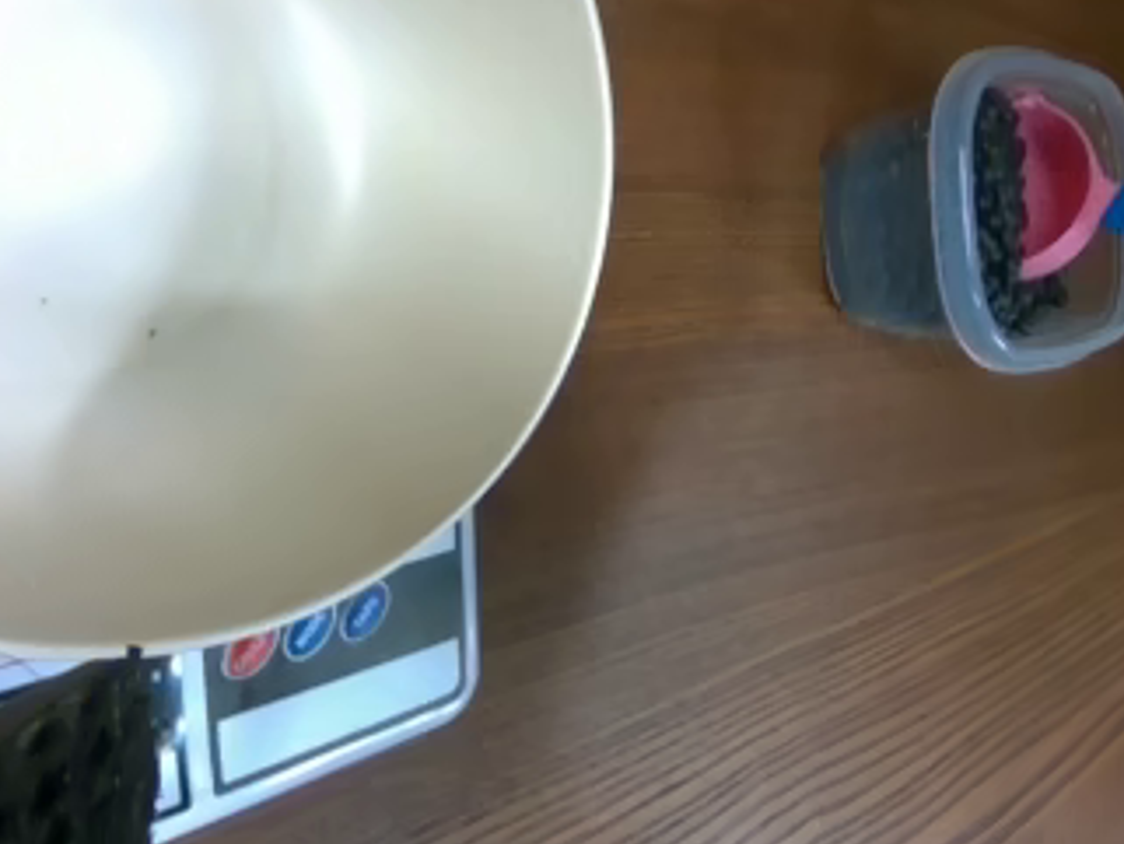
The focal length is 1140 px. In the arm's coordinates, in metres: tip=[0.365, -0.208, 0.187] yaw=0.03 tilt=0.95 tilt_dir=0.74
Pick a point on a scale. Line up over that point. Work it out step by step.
Scale: pixel (299, 698)
Going straight down, the gripper lands at: (188, 605)
Offset right in the picture ≈ 0.061 m
Offset up in the picture ≈ -0.035 m
Picture right, in the arm's axes = (cos(yaw), sin(yaw)) = (cos(0.03), sin(0.03)) = (1.000, 0.030)
Picture up, in the arm's axes = (-sin(yaw), cos(yaw)) = (-0.030, 1.000)
Move = offset right × picture right + offset up × picture up = 0.061 × (1.000, 0.030) + (-0.035) × (-0.030, 1.000) = (0.062, -0.033) m
Target = tip + move = (0.365, -0.208) + (0.062, -0.033) = (0.427, -0.241) m
Distance to move = √(0.062² + (-0.033)²) = 0.070 m
Lined up to begin with (within 0.02 m)? 0.070 ≥ 0.02, so no
